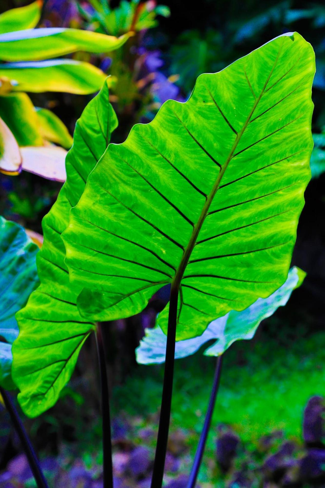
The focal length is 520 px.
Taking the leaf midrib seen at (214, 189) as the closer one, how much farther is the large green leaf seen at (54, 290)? 0.172 m
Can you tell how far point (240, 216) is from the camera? 0.700 m
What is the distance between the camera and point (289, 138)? 0.642 m
